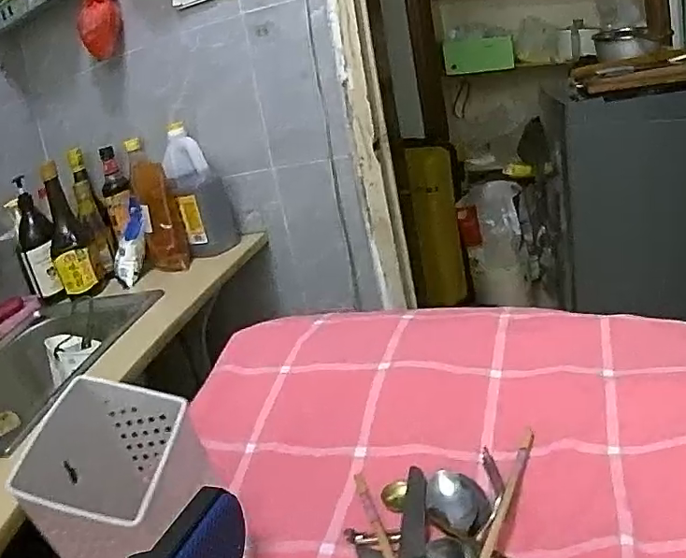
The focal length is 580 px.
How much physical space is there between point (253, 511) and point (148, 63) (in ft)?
3.006

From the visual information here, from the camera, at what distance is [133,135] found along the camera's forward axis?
3.683ft

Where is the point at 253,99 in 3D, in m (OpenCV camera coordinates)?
(-0.174, -0.326, 1.017)

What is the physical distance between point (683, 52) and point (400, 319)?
1281 millimetres

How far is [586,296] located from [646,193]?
314mm

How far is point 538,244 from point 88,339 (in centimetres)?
151.2

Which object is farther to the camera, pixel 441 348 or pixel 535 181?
pixel 535 181

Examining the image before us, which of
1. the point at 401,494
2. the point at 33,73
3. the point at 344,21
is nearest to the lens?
the point at 401,494

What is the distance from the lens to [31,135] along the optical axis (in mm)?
1173

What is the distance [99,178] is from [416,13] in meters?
1.342

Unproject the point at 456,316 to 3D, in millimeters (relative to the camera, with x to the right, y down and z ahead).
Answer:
(124, 41, 622)

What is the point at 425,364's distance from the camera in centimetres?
54.5

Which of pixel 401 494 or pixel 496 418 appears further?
pixel 496 418

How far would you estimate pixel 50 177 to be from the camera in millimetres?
976

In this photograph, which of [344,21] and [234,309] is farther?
[234,309]

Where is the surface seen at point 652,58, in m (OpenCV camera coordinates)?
(0.795, -0.621, 1.307)

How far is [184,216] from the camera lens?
1.037 m

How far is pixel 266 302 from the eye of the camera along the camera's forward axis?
1188mm

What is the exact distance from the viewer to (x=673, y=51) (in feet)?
4.339

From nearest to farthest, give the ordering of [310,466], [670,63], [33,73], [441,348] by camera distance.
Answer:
[310,466]
[441,348]
[33,73]
[670,63]

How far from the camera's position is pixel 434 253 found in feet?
6.414

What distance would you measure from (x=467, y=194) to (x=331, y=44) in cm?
114.3

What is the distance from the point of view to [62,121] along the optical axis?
1.161 meters
